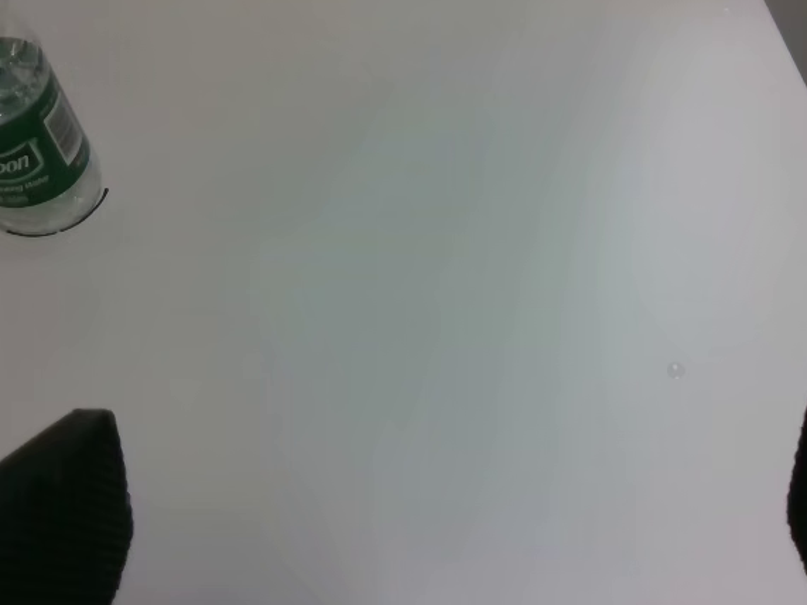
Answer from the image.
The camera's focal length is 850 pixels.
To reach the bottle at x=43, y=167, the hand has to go left.
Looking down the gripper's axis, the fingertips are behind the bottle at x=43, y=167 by 290mm.
